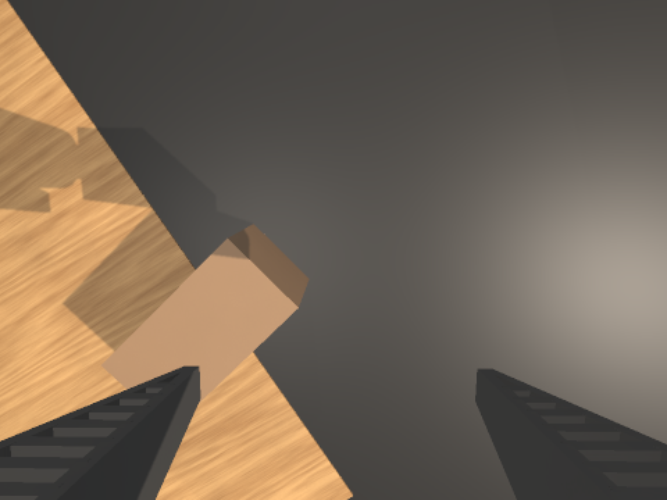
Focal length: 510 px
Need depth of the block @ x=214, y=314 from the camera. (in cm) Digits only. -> 24.2
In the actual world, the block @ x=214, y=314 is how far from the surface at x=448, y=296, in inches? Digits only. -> 5.5
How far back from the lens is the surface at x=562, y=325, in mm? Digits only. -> 305
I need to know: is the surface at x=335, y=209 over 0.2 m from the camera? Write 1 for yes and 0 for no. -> 1
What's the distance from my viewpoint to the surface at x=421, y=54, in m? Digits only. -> 0.283
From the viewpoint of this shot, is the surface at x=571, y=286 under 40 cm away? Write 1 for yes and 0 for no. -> 1
